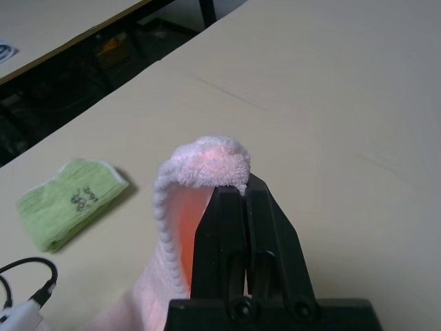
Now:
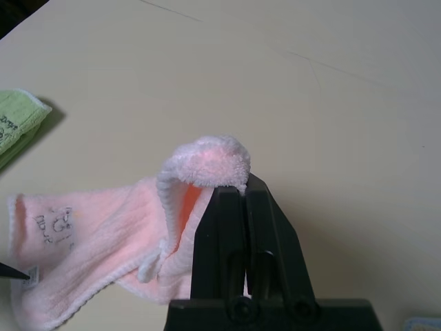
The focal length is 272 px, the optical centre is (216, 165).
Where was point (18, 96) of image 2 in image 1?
[101, 168]
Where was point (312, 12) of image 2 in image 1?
[382, 116]
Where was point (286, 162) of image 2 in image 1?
[362, 275]
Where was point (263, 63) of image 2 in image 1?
[334, 162]
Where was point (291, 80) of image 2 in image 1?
[363, 184]
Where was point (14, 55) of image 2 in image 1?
[98, 124]
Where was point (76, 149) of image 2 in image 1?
[146, 226]
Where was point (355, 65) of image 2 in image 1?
[432, 176]
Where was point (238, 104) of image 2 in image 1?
[308, 202]
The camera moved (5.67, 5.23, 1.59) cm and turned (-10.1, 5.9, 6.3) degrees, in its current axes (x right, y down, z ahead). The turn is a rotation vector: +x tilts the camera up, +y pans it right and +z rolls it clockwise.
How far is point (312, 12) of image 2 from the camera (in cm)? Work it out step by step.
In image 1: (382, 116)
Lens distortion: small
Corrected for the turn = (382, 116) rotated by (10.1, -5.9, -6.3) degrees = (344, 52)
Parallax in y = 52 - 12 = 40 px
Pixels from centre = 52 - 165 = -113 px
Depth = (focal length × move down - pixels from centre × move ahead) / parallax = (272 × 5.23 - (-113) × 1.59) / 40 = (1422.56 - (-179.67)) / 40 = 1602.23 / 40 = 40.1 cm
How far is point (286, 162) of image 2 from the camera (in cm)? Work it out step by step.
In image 1: (362, 275)
Lens distortion: small
Corrected for the turn = (362, 275) rotated by (10.1, -5.9, -6.3) degrees = (329, 205)
Parallax in x = 329 - 286 = 43 px
Pixels from centre = 329 - 216 = 113 px
Depth = (focal length × move right - pixels from centre × move ahead) / parallax = (272 × 5.67 - 113 × 1.59) / 43 = (1542.24 - 179.67) / 43 = 1362.57 / 43 = 31.7 cm
